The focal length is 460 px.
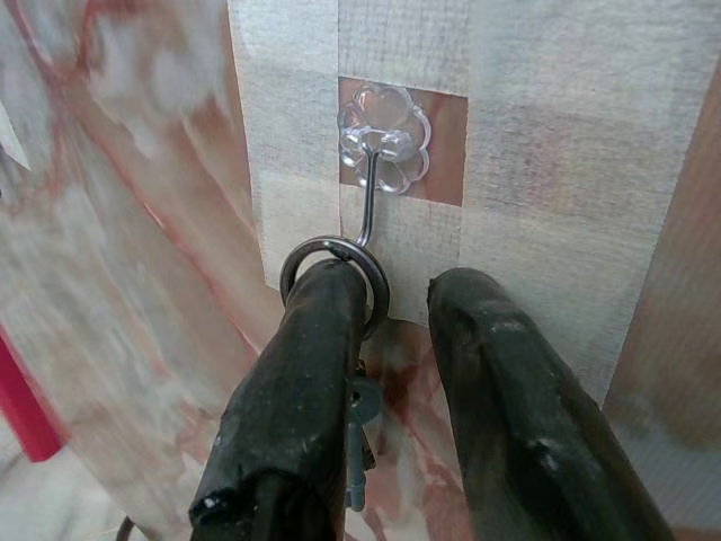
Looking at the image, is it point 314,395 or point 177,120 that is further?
point 177,120

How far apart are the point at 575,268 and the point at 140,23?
0.14 m

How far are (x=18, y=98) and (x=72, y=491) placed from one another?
998mm

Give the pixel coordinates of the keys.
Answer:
(357,433)

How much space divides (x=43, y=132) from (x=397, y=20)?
0.20 m

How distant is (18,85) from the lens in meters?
0.21

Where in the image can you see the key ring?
[381, 295]

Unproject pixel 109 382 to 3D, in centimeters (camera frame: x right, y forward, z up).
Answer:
(-19.7, 36.0, -9.5)

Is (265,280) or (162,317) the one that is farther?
(162,317)

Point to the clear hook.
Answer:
(382, 153)

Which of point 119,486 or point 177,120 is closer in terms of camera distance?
point 177,120

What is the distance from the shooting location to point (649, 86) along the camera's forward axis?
0.225ft

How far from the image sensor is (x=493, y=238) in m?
0.10

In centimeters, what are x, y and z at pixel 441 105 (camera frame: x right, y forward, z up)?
(1.7, 8.9, 3.1)

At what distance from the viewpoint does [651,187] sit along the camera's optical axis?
0.07 m

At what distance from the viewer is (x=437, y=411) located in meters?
0.13

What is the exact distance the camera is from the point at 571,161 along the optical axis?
0.261 feet

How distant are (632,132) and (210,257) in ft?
0.46

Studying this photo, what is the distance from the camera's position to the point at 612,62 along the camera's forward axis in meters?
0.07

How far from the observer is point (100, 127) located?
0.18 m
